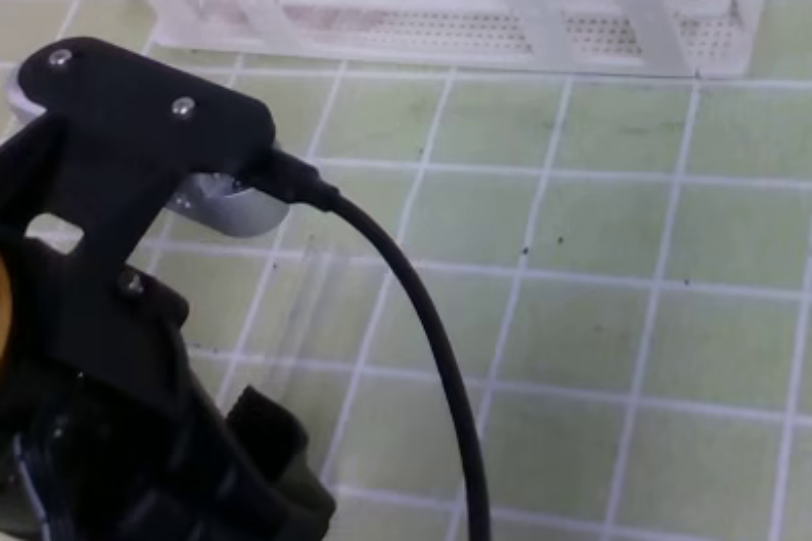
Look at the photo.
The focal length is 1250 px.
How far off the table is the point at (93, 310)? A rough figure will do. 13 centimetres
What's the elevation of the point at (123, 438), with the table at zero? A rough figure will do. 11 centimetres
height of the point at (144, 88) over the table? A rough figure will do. 14 centimetres
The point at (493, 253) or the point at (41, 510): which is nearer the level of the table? the point at (493, 253)
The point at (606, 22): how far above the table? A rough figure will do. 3 centimetres
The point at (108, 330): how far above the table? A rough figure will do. 13 centimetres
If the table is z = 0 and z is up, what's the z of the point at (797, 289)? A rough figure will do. 0 centimetres
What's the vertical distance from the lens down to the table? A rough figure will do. 35 centimetres
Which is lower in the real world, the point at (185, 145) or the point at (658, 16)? the point at (658, 16)
